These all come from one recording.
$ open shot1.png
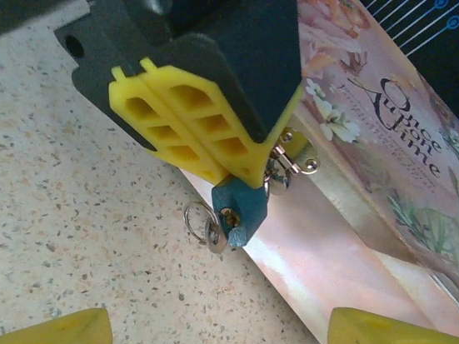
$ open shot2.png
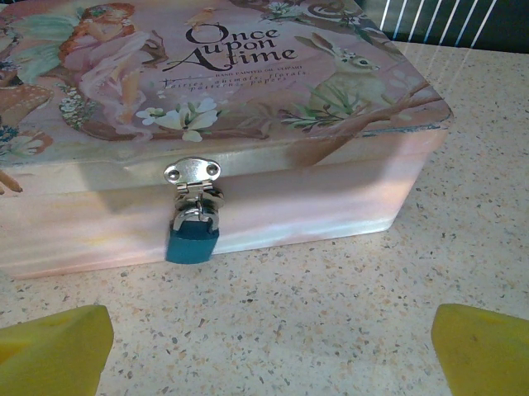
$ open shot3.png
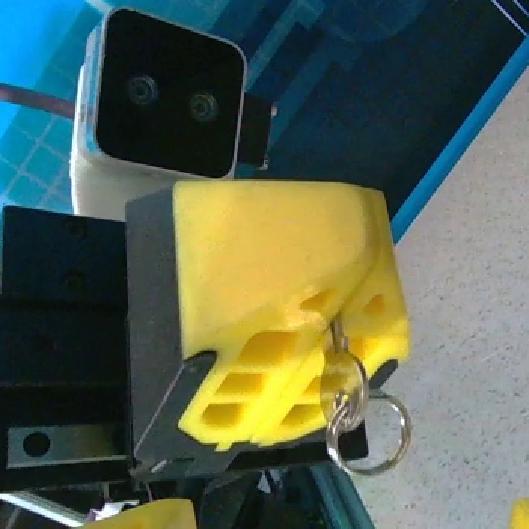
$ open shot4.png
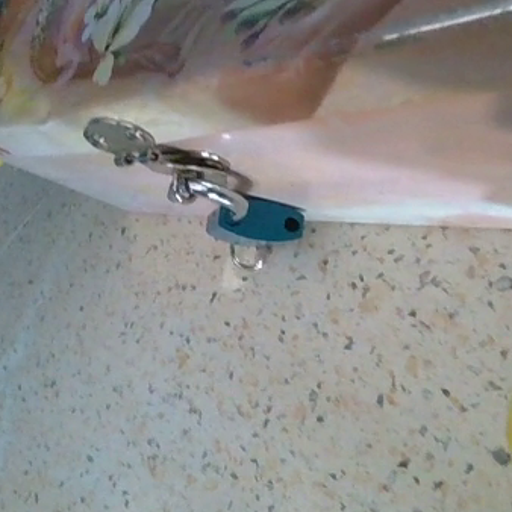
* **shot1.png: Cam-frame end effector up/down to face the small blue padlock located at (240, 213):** Up
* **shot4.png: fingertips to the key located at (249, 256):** 4 inches
